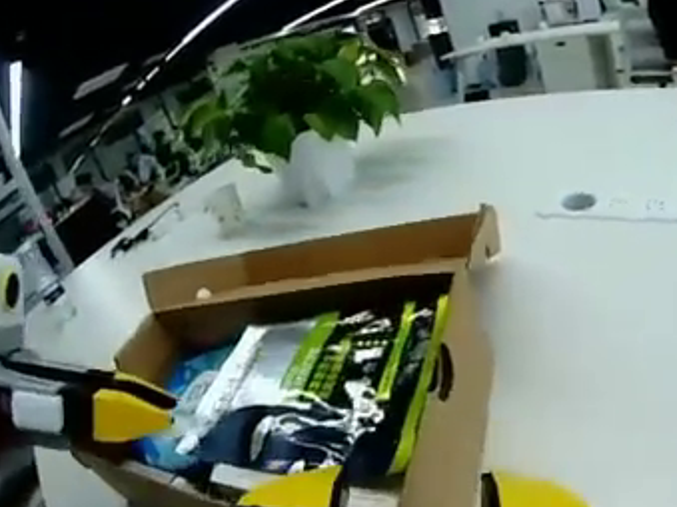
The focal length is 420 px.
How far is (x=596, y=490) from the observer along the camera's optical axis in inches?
6.35

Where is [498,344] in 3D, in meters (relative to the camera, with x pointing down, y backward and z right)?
(0.067, -0.288, 0.115)

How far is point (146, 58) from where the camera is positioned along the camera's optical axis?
5289mm

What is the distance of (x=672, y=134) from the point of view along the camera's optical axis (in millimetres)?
467

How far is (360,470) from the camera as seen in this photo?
16.3 cm

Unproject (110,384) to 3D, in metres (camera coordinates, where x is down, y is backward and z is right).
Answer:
(0.081, -0.238, -0.151)

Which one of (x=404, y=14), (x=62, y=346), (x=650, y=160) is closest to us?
(x=650, y=160)

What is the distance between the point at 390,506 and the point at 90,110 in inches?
265.15

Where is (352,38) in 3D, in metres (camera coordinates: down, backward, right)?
(-0.355, -0.638, 0.011)

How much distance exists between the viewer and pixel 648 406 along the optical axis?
0.604ft

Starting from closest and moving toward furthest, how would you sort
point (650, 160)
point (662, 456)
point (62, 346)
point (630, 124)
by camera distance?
point (662, 456), point (650, 160), point (630, 124), point (62, 346)

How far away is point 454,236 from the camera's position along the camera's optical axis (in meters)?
0.381

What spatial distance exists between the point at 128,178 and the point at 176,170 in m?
0.831

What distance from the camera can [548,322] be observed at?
0.283 metres

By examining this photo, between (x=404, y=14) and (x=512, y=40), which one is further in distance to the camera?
(x=404, y=14)

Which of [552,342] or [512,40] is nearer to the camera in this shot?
[552,342]

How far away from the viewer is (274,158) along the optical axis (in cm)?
70.9

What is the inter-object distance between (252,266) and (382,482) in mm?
369

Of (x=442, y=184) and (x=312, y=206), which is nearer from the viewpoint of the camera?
(x=442, y=184)

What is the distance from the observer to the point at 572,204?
16.22 inches

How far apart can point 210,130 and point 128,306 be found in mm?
350

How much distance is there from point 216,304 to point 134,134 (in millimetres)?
6333

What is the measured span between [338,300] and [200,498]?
0.489 feet
